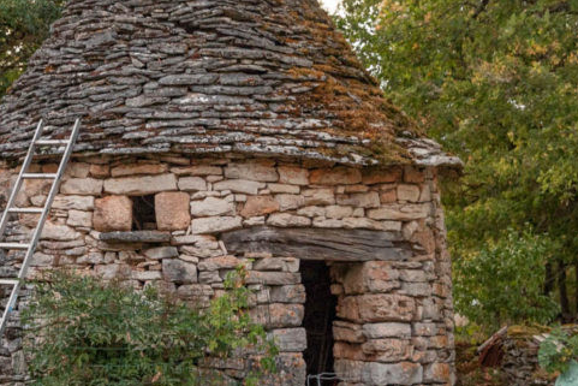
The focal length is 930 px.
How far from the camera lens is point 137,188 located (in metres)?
7.90

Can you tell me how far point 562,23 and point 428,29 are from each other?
90.5 inches

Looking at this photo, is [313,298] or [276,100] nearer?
[276,100]

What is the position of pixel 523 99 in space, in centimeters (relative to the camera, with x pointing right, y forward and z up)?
(282, 1177, 113)

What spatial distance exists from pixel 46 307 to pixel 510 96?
694cm

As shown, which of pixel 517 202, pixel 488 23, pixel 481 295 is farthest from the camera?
pixel 517 202

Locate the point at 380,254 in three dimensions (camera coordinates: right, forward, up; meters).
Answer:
(0.80, 8.44, -0.55)

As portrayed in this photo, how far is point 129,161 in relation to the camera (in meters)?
7.92

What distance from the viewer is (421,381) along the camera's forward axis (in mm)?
8546

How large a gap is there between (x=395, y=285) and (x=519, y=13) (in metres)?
3.98

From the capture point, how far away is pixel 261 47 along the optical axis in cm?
893

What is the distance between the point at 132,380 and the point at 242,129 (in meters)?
2.40

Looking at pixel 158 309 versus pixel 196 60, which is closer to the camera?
pixel 158 309

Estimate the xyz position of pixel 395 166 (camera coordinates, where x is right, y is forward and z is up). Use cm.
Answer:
(95, 859, 24)

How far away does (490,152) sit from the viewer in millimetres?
17006

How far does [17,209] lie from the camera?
7.81 metres

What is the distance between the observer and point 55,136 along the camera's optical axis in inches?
319

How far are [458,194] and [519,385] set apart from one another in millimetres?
8756

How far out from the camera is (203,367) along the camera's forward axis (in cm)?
721

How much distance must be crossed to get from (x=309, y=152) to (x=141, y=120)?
147cm

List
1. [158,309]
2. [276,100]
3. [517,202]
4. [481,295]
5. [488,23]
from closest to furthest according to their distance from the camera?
[158,309] → [276,100] → [488,23] → [481,295] → [517,202]

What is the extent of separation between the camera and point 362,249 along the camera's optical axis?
8356mm

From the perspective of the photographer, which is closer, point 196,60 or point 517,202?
point 196,60
